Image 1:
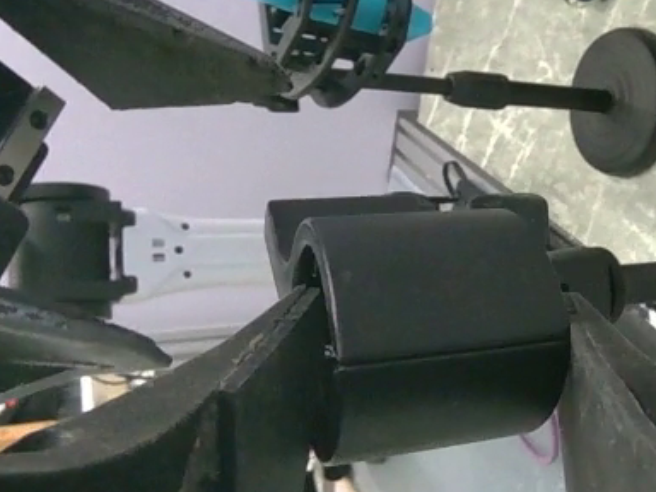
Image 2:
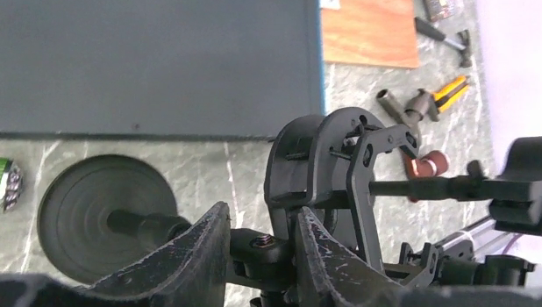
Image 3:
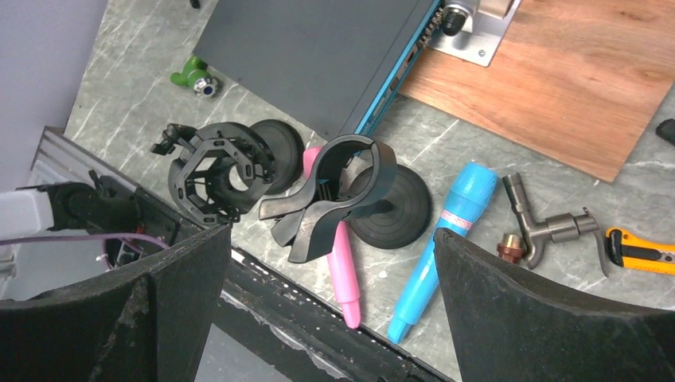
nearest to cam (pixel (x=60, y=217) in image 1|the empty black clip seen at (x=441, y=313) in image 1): the empty black clip seen at (x=441, y=313) in image 1
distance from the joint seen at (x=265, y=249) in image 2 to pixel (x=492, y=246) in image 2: 0.739m
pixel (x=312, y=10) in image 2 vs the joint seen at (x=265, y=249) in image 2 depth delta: 0.255m
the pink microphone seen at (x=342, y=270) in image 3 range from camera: 0.436m
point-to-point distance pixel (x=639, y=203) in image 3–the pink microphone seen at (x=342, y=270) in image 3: 0.333m
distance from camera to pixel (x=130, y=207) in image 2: 0.322m
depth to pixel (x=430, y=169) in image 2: 0.556m
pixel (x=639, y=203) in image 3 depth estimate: 0.358m
